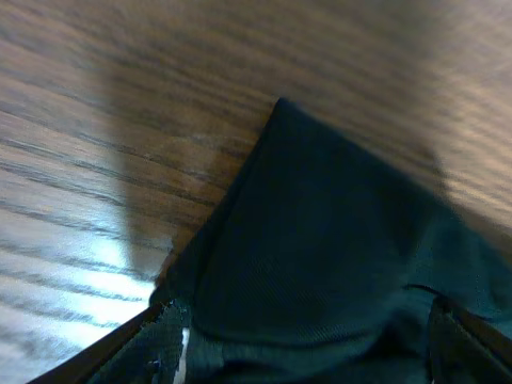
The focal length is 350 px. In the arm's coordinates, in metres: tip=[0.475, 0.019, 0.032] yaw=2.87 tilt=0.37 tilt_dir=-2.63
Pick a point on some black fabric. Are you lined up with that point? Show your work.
Black fabric: at (323, 256)
Going straight down, the gripper lands at: (271, 265)
Offset right in the picture ≈ 0.020 m
Offset up in the picture ≈ 0.002 m
Picture right, in the arm's axes = (cos(yaw), sin(yaw)) = (cos(2.87), sin(2.87)) = (-0.963, 0.268)
Picture up, in the arm's axes = (-sin(yaw), cos(yaw)) = (-0.268, -0.963)
Move = offset right × picture right + offset up × picture up = 0.020 × (-0.963, 0.268) + 0.002 × (-0.268, -0.963) = (-0.020, 0.003) m
Target = tip + move = (0.475, 0.019) + (-0.020, 0.003) = (0.455, 0.022) m
Distance to move = √((-0.020)² + 0.003²) = 0.02022 m
Lined up (within 0.02 m)? 0.02022 ≥ 0.02, so no
